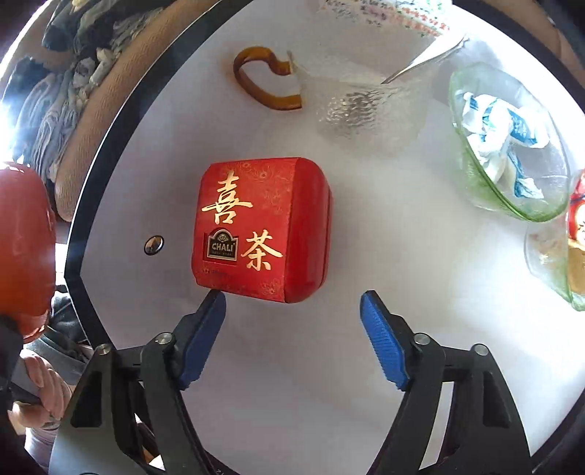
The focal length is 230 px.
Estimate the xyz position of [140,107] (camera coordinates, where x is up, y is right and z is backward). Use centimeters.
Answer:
(7.9, -9.2, -9.9)

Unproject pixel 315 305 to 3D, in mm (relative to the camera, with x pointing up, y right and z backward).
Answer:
(-51, 18, -157)

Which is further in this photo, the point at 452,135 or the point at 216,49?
the point at 452,135

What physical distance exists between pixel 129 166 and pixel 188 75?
0.073m

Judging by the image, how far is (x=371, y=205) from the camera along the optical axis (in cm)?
15.0

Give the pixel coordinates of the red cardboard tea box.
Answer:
(261, 228)

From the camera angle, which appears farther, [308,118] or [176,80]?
[308,118]

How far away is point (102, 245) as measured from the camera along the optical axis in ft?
0.422

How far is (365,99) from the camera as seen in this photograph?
15.5 cm

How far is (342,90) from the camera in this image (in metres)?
0.161

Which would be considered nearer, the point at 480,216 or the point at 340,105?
the point at 480,216

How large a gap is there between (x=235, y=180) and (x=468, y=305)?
0.177m

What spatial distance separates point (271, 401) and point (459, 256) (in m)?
0.195

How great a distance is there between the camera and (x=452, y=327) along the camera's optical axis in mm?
125

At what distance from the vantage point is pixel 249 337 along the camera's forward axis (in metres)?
0.171

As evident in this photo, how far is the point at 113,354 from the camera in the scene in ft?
0.193

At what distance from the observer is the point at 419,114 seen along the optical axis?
140 millimetres

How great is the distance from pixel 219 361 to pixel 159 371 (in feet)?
0.484
